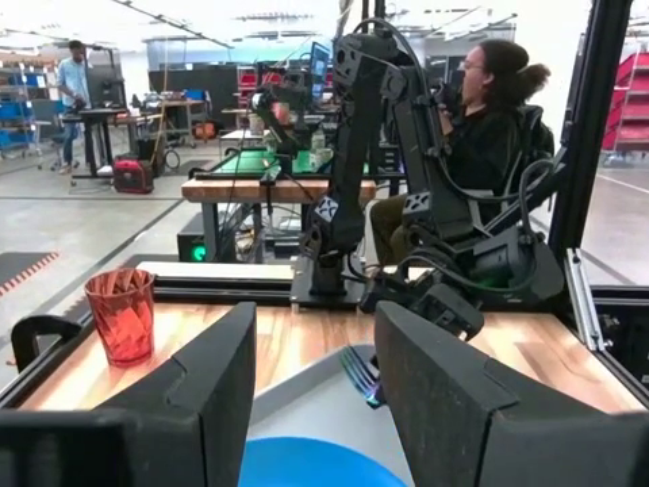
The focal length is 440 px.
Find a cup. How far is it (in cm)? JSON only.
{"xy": [121, 295], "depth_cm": 57.0}
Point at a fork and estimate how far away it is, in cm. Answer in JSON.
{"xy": [367, 383], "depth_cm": 52.4}
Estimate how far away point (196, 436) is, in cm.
5.3
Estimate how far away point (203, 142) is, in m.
5.933
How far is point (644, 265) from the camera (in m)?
2.833
